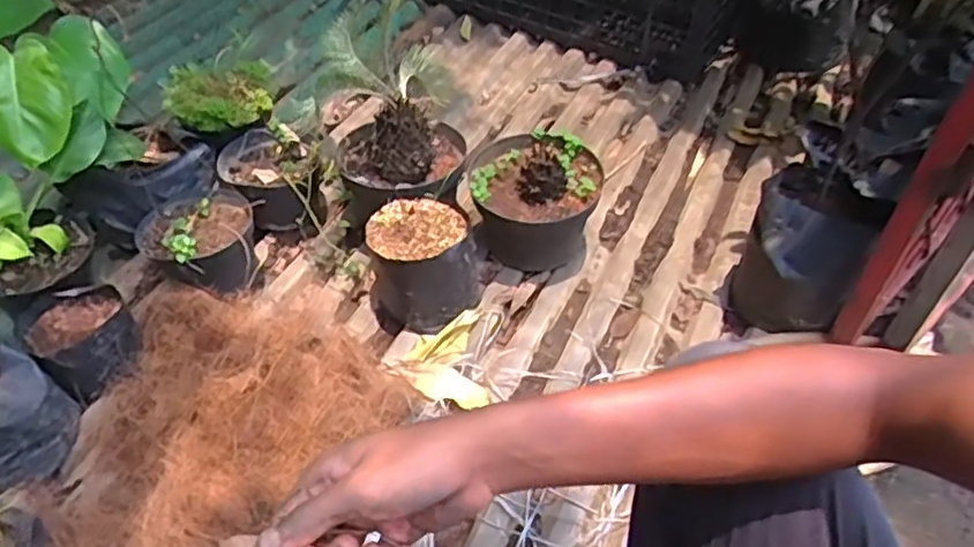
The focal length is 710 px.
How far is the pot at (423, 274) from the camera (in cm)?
109.5
